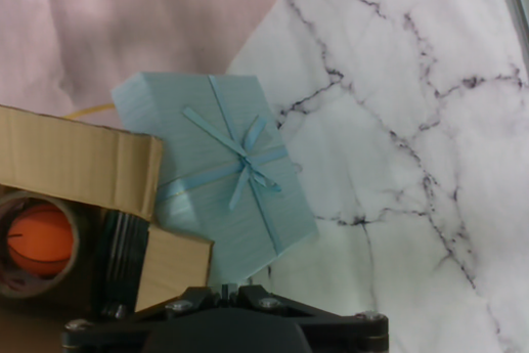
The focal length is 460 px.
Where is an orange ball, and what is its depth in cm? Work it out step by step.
Position in the image: (40, 235)
Endpoints: (40, 205), (40, 275)
Apparent size = 275 - 205 = 70 px
Physical size: about 5.8 cm
Depth = focal length * physical size / apparent size = 460 * 5.8 / 70 = 38.1 cm
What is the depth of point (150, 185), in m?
0.28
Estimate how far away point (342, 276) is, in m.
0.42
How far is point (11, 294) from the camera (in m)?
0.37
